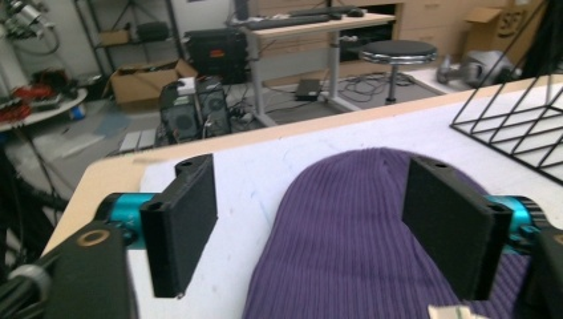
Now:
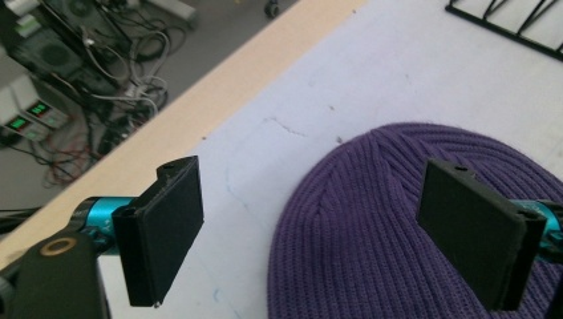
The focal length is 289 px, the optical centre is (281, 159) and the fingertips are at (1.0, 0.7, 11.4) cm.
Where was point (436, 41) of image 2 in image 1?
[438, 136]
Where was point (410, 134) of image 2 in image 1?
[406, 154]
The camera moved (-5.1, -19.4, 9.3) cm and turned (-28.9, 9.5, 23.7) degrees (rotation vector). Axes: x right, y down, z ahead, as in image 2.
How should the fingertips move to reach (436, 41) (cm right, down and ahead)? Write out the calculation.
Match in image 1: (438, 136)
Lens distortion: small
Corrected for the turn = (438, 136) rotated by (28.9, -9.5, -23.7) degrees = (352, -87)
Parallax in y = -87 - 41 = -128 px
Pixels from centre = -87 - 159 = -246 px
Depth = (focal length * move down - pixels from centre * move ahead) / parallax = (289 * (-19.4) - (-246) * 9.3) / (-128) = (-5606.6 - (-2287.8)) / (-128) = -3318.8 / (-128) = 25.9 cm
Right of the camera = (x - centre x) * depth / focal length = (436 - 281) * 25.9 / 289 = 13.9 cm
Down from the camera = (y - centre y) * depth / focal length = (41 - 159) * 25.9 / 289 = -10.6 cm
From the fingertips = (right, down, depth) - fingertips = (13.9, -10.6, 25.9) - (1.0, 0.7, 11.4) = (12.9, -11.3, 14.5) cm
Between the fingers? no
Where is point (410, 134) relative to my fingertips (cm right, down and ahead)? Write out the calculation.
Match in image 1: (406, 154)
Lens distortion: small
Corrected for the turn = (406, 154) rotated by (28.9, -9.5, -23.7) degrees = (324, -49)
Parallax in y = -49 - 134 = -183 px
Pixels from centre = -49 - 159 = -208 px
Depth = (focal length * move down - pixels from centre * move ahead) / parallax = (289 * (-19.4) - (-208) * 9.3) / (-183) = (-5606.6 - (-1934.4)) / (-183) = -3672.2 / (-183) = 20.1 cm
Right of the camera = (x - centre x) * depth / focal length = (410 - 281) * 20.1 / 289 = 9.0 cm
Down from the camera = (y - centre y) * depth / focal length = (134 - 159) * 20.1 / 289 = -1.7 cm
From the fingertips = (right, down, depth) - fingertips = (9.0, -1.7, 20.1) - (1.0, 0.7, 11.4) = (8.0, -2.4, 8.7) cm
Between the fingers? no
